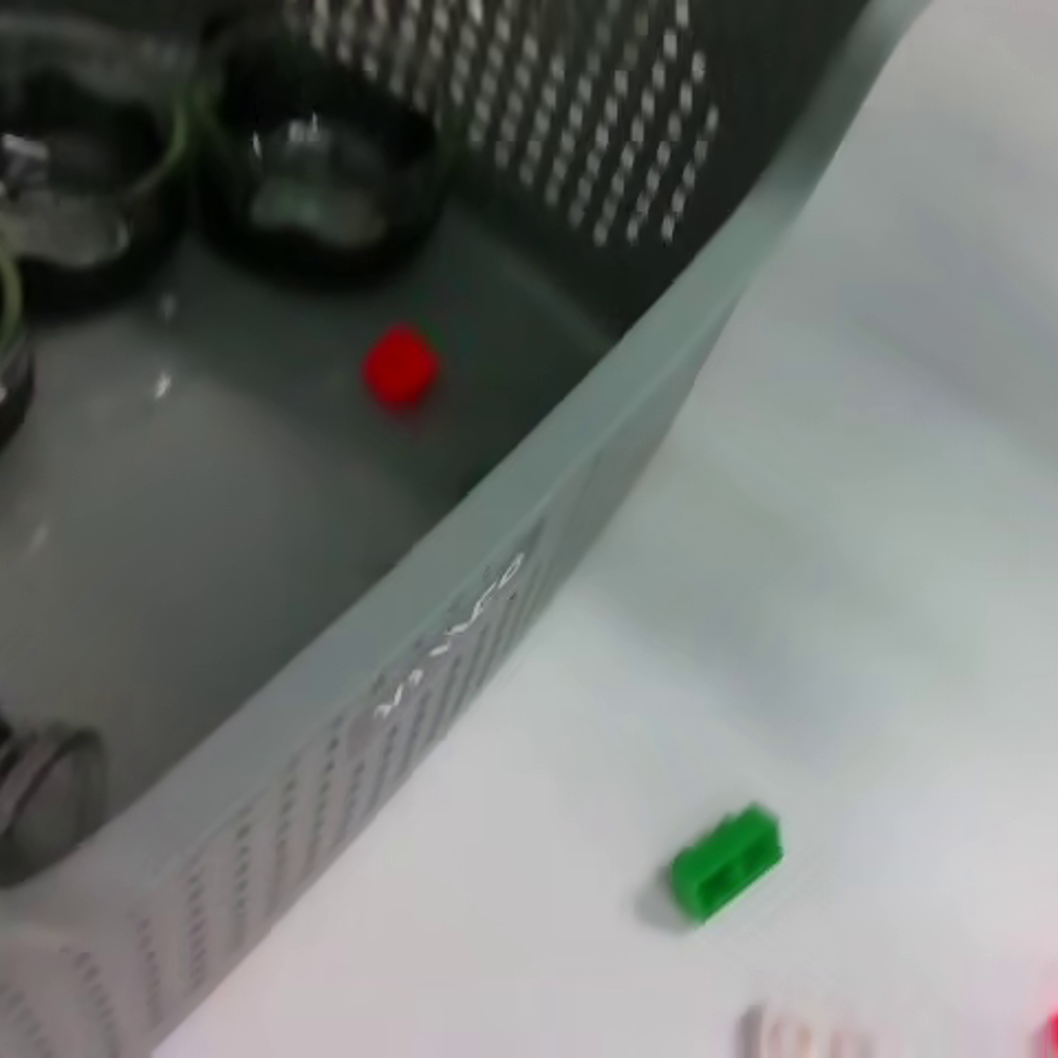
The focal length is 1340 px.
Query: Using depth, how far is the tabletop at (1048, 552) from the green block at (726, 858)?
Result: Best guess: 173mm.
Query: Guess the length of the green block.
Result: That's around 35mm.
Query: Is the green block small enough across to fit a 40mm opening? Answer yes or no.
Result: Yes
